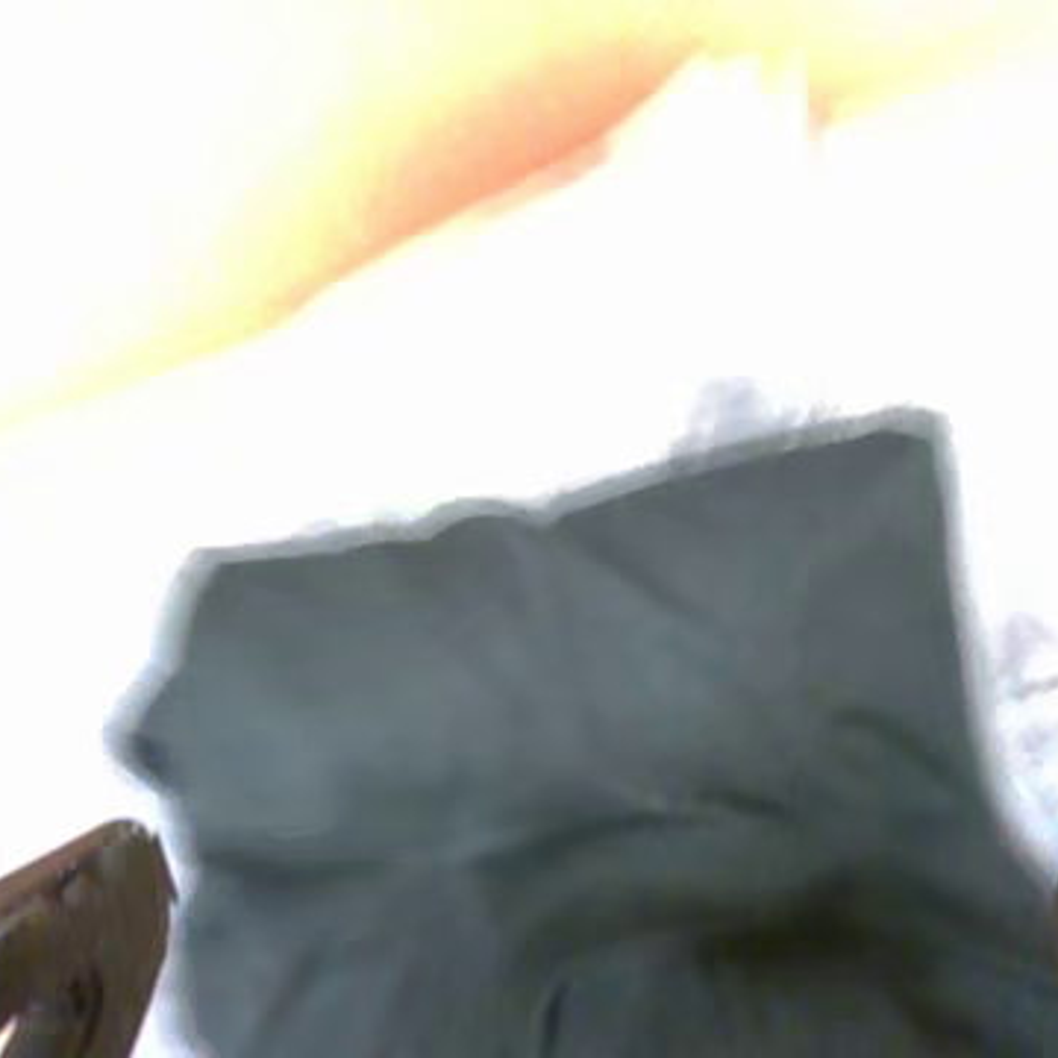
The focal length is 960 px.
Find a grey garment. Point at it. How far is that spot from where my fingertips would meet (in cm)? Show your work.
Where the fingertips would meet: at (609, 875), depth ≈ 9.5 cm
Grey garment: at (556, 753), depth ≈ 19.9 cm
Ahead = object depth - fingertip depth = 19.9 - 9.5 = 10.4 cm
Right of the fingertips ≈ -1.1 cm
Down from the fingertips ≈ 1.3 cm
Total distance = √(ahead² + right² + down²) = √(10.4² + (-1.1)² + 1.3²) = 10.5 cm
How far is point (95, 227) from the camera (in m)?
0.29
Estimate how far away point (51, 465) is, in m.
0.35
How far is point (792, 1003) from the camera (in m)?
0.19
